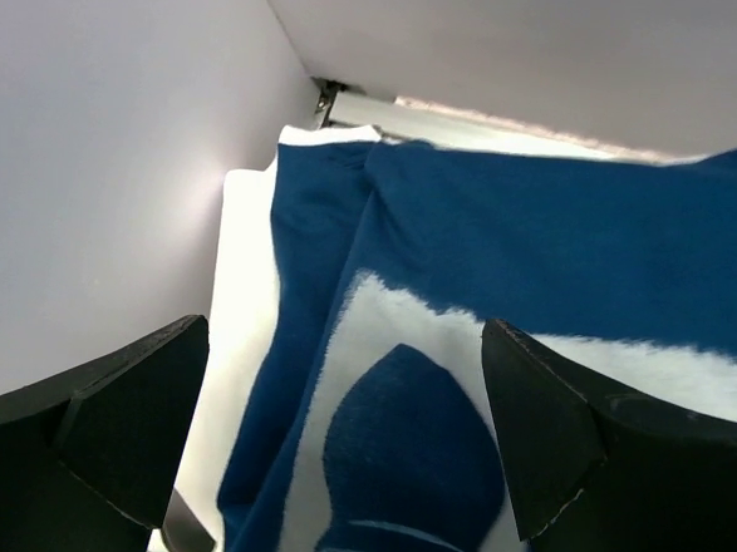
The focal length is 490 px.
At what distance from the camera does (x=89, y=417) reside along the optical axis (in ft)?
0.283

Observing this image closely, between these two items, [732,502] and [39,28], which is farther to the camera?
[39,28]

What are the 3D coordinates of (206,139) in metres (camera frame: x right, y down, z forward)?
(-0.081, -0.068, 0.245)

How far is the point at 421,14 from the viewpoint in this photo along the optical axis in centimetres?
22.6

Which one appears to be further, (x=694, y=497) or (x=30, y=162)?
(x=30, y=162)

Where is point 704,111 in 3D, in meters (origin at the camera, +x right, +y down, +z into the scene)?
(0.156, -0.077, 0.228)

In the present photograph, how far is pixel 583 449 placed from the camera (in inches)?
3.21

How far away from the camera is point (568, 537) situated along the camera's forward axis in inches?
3.44

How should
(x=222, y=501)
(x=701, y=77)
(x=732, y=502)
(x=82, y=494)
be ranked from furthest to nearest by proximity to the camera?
(x=701, y=77)
(x=222, y=501)
(x=82, y=494)
(x=732, y=502)

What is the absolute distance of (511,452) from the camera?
12.0 centimetres

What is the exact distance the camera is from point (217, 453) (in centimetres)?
19.9

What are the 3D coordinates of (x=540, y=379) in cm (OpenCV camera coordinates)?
(3.5, 2.1, 10.0)

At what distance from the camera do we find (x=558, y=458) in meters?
0.092

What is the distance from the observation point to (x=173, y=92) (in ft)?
0.701

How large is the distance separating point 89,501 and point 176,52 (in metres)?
0.185

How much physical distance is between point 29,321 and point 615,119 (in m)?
0.285

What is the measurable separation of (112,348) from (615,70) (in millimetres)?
261

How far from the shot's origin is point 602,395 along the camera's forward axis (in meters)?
0.086

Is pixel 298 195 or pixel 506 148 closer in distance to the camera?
pixel 298 195

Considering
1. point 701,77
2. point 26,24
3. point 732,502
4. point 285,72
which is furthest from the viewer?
point 285,72

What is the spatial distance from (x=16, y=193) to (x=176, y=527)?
0.141 m

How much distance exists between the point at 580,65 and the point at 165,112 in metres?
0.188
